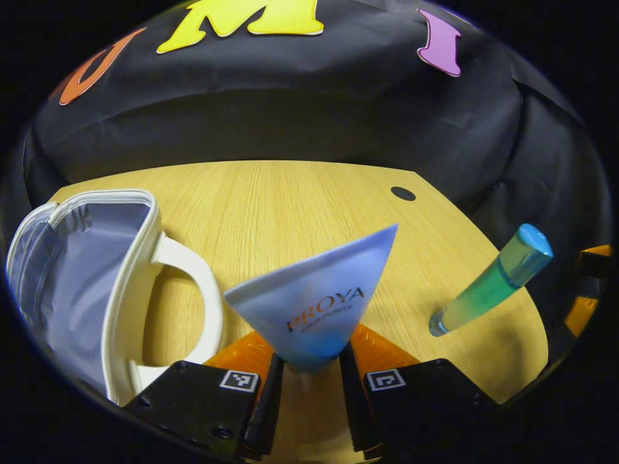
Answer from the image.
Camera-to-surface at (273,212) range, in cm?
~28.1 centimetres
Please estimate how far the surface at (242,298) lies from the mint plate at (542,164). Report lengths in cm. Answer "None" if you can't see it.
None
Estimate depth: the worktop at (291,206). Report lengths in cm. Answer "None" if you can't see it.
~29.6 centimetres
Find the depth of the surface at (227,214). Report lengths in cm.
~26.7 centimetres
